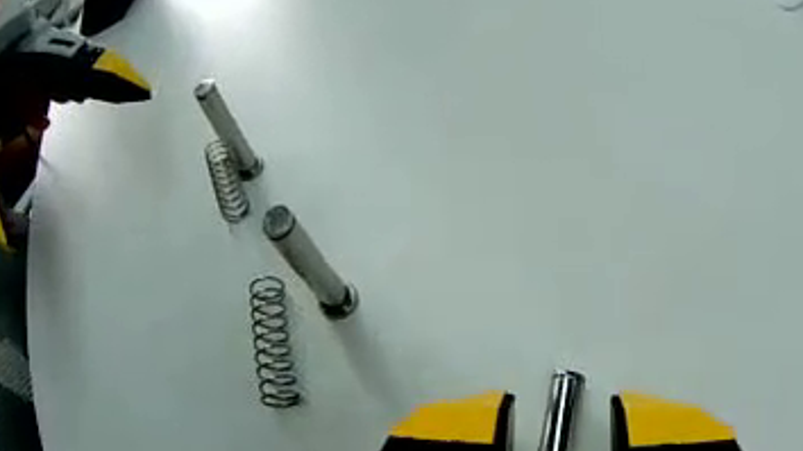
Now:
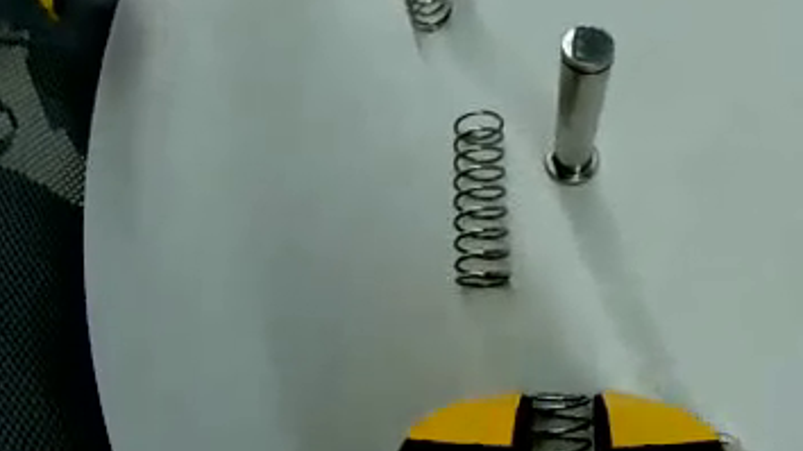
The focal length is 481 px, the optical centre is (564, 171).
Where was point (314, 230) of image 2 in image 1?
[182, 381]
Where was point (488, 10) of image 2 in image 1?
[278, 194]
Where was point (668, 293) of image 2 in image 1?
[422, 386]
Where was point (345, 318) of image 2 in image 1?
[210, 440]
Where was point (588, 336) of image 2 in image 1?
[367, 429]
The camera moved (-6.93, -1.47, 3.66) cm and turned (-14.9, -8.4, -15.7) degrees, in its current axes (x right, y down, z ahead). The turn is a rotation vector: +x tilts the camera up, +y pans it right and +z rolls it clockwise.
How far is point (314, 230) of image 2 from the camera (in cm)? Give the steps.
In image 1: (182, 381)
Lens distortion: too large to triangulate
Depth by eye ≈ 13.6 cm
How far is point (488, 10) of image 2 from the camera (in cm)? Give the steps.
In image 1: (278, 194)
Lens distortion: too large to triangulate
Depth by eye ≈ 17.5 cm
